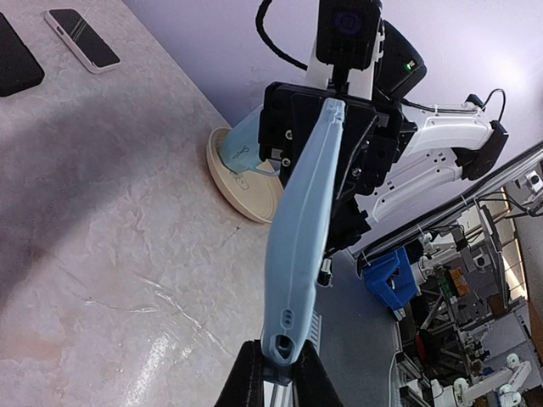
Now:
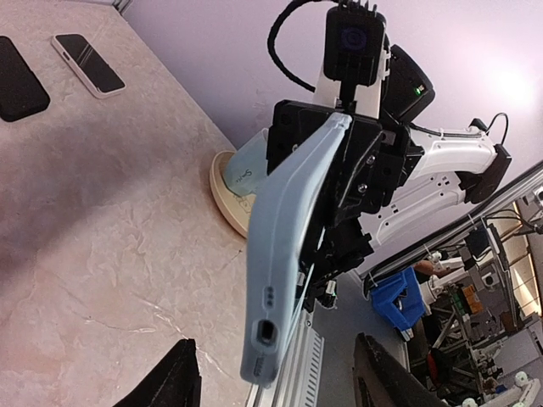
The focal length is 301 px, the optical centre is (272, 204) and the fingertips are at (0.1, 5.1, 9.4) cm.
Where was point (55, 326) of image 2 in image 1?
[54, 308]
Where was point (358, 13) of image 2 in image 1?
out of view
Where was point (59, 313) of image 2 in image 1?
[58, 295]
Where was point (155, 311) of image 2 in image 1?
[156, 290]
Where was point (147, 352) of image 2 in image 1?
[149, 332]
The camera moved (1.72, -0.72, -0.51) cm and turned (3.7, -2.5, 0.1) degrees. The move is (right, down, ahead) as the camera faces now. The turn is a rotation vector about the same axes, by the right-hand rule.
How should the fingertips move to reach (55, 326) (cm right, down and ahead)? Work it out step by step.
Same point in image 1: (54, 308)
Lens distortion: too large to triangulate
Depth ≈ 19.2 cm
Right of the camera ≈ -18.3 cm
Down from the camera ≈ 10.3 cm
Offset = (right, down, depth) - fingertips = (-18.3, 10.3, 19.2) - (0.1, 5.1, 9.4) = (-18.4, 5.2, 9.8) cm
Between the fingers? no
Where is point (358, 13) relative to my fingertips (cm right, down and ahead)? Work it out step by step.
Same point in image 1: out of view, so can't triangulate
Depth ≈ 14.2 cm
Right of the camera ≈ 4.9 cm
Down from the camera ≈ -10.8 cm
Offset = (right, down, depth) - fingertips = (4.9, -10.8, 14.2) - (0.1, 5.1, 9.4) = (4.8, -15.9, 4.8) cm
Between the fingers? no
